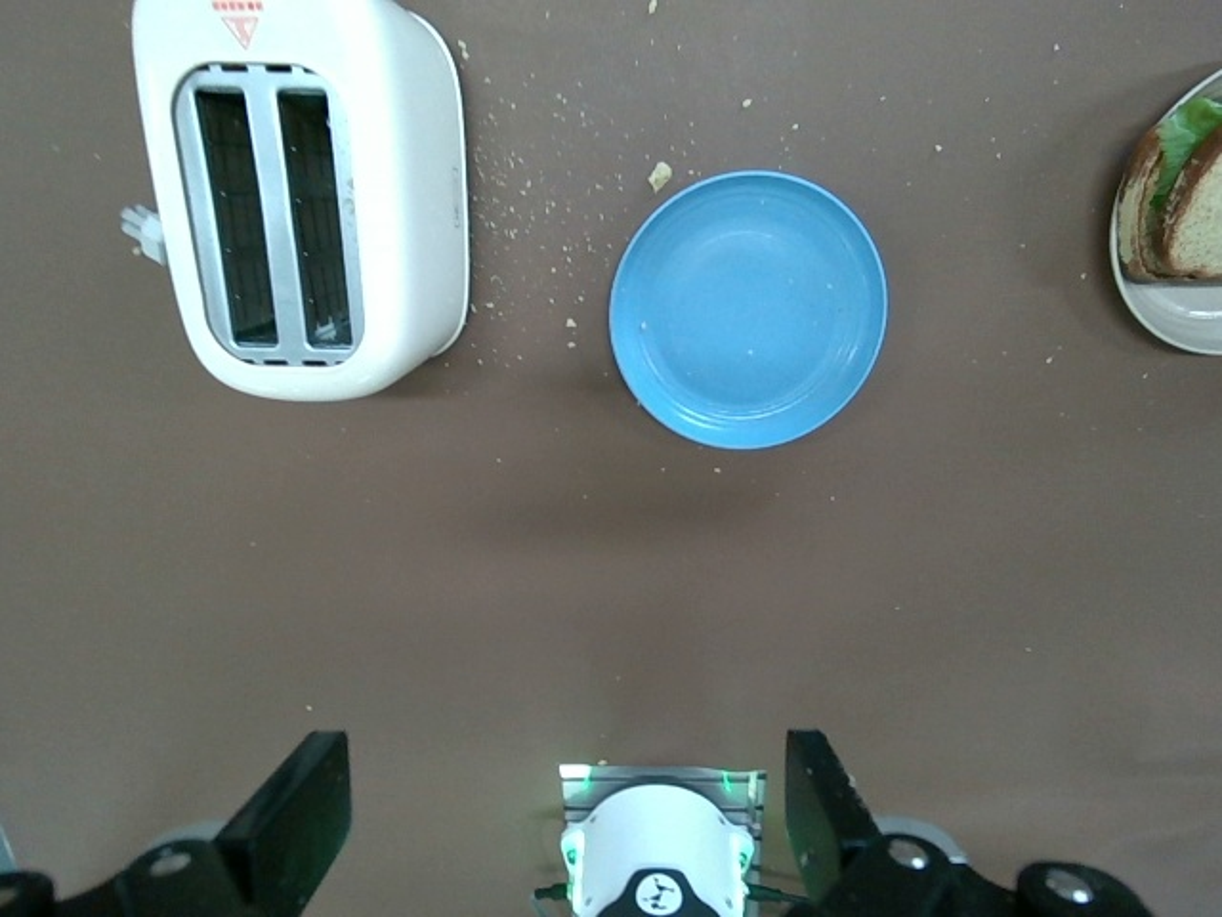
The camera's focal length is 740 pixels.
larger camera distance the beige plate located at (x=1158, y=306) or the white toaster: The beige plate.
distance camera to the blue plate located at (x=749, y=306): 54 centimetres.
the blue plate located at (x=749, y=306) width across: 20 centimetres.
